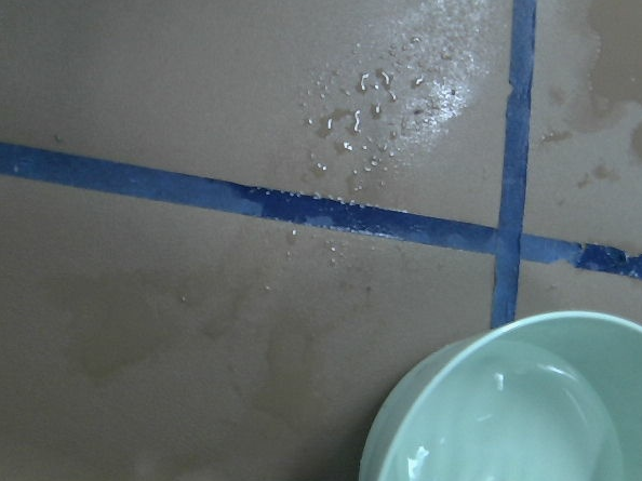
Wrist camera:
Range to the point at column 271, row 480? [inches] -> 6.2 in
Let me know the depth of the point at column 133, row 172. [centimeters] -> 15.8 cm
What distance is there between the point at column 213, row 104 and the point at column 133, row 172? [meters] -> 0.034 m
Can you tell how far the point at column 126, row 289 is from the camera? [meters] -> 0.155 m
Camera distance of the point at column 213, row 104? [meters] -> 0.166 m
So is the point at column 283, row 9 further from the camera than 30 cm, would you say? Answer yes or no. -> no
